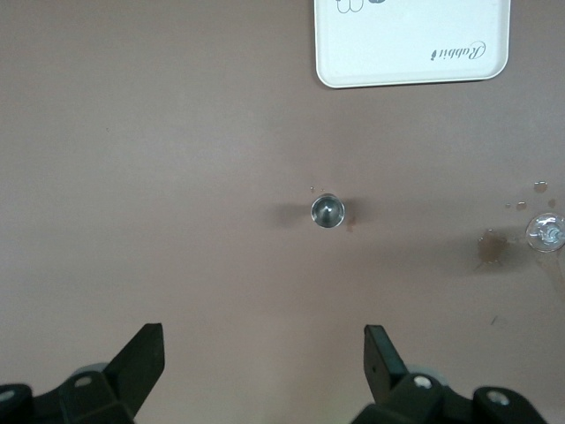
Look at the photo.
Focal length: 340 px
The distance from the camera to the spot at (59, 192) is 639mm.
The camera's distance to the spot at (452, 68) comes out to 560mm.
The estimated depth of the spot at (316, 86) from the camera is 582mm.
